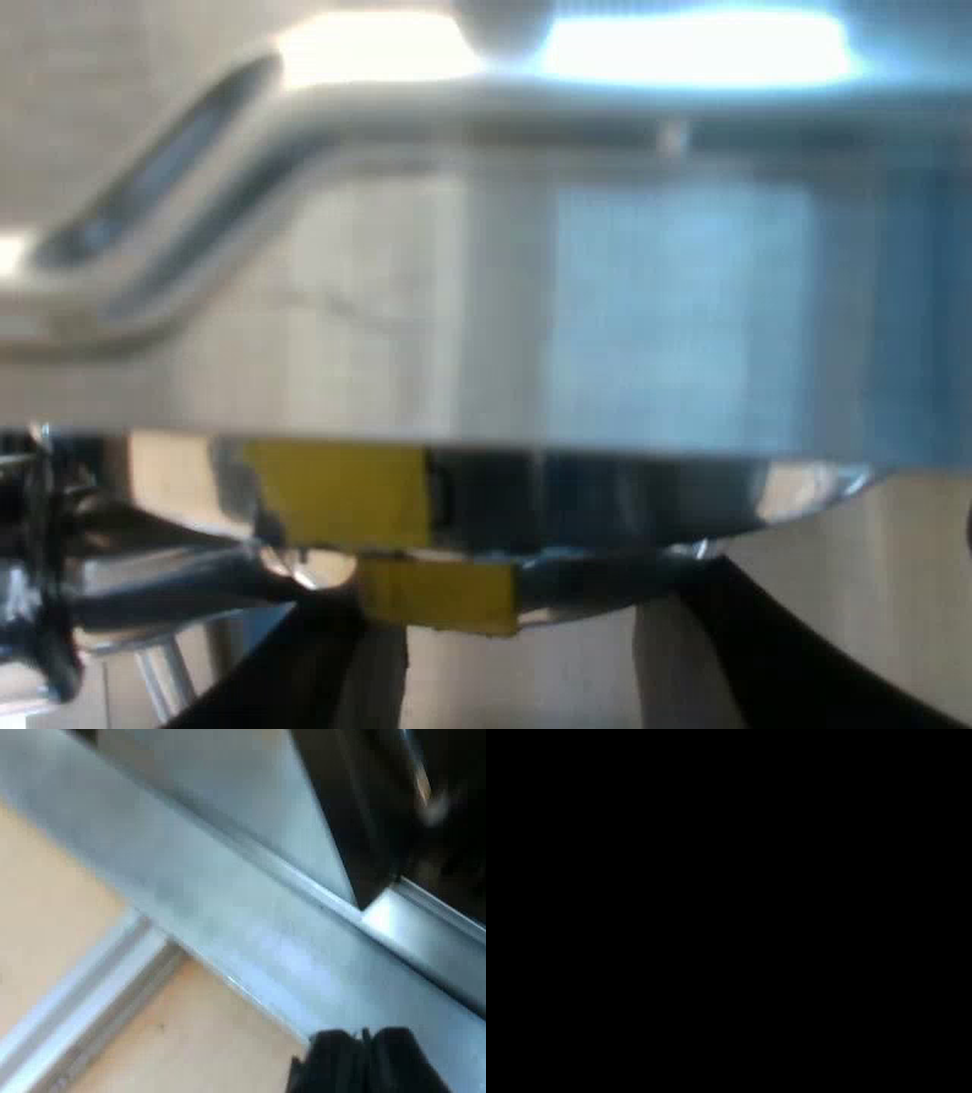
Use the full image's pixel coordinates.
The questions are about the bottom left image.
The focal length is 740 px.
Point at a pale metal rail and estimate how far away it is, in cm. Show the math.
Location: (49, 1036)
Edges: (12, 1029), (69, 1082)
Apparent span = √((69 - 12)² + (1082 - 1029)²) = 78 px
Real span ≈ 3.6 cm
Distance from the camera = focal length × real span / apparent span = 740 × 3.6 / 78 = 34.2 cm
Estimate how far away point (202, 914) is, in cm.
32.8
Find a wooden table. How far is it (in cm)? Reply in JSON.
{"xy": [25, 895], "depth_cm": 40.6}
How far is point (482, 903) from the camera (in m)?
0.307
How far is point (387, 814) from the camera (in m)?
0.287
